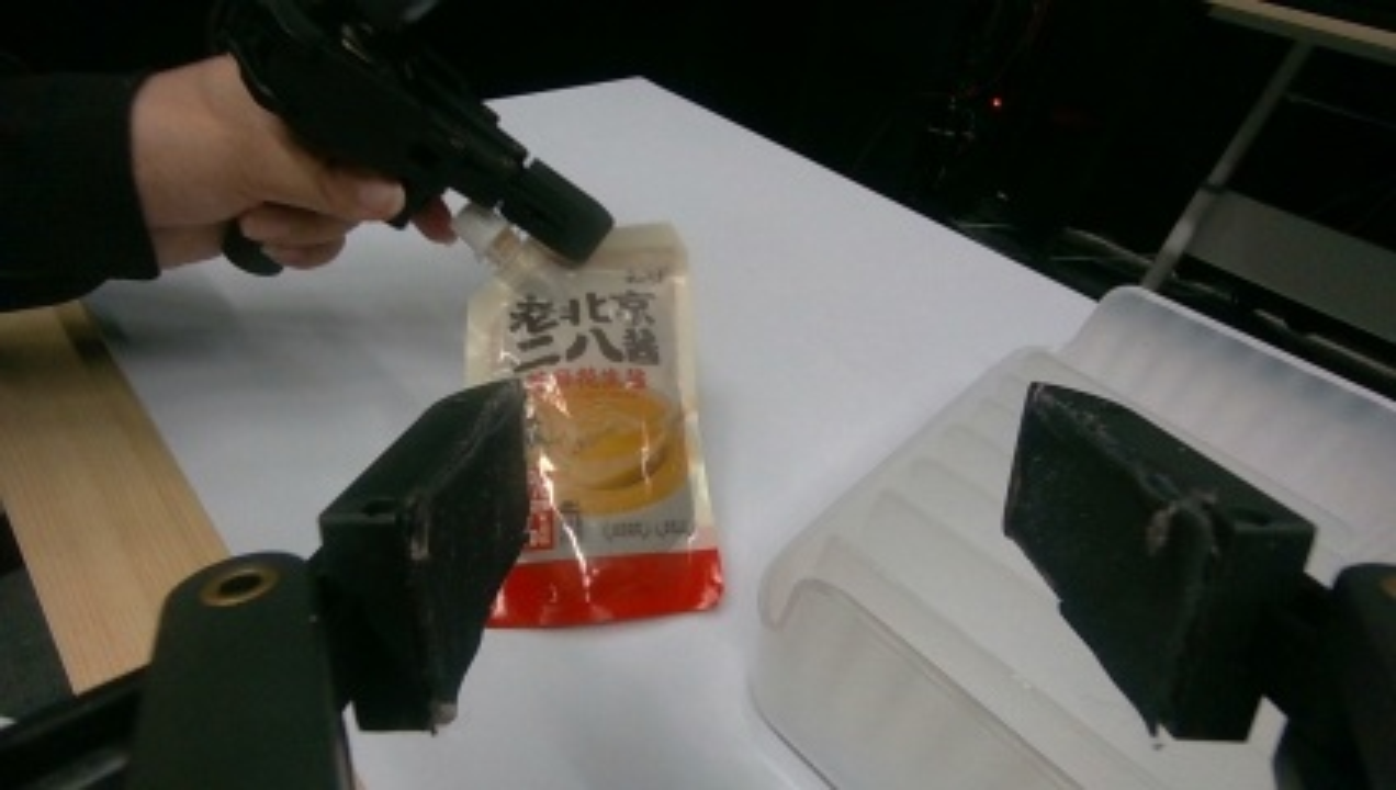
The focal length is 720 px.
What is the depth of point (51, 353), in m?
0.340
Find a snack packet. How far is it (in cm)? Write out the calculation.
Position in the image: (577, 330)
Edges: (573, 270), (609, 621)
Size in pixels = sqrt((609 - 573)**2 + (621 - 270)**2) = 353 px
Physical size ~ 14.1 cm
Depth = focal length * physical size / size in pixels = 720 * 14.1 / 353 = 28.8 cm
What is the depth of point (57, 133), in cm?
23.5
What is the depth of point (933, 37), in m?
1.481
